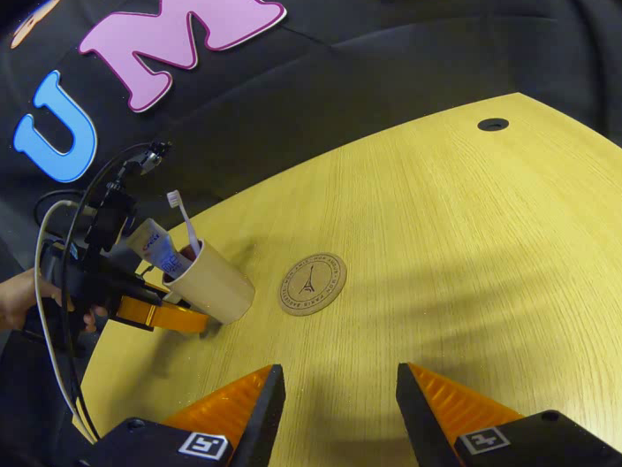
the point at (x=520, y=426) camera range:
5 cm
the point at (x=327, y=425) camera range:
18 cm
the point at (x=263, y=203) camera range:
55 cm
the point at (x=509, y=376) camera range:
13 cm
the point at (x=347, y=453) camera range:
15 cm
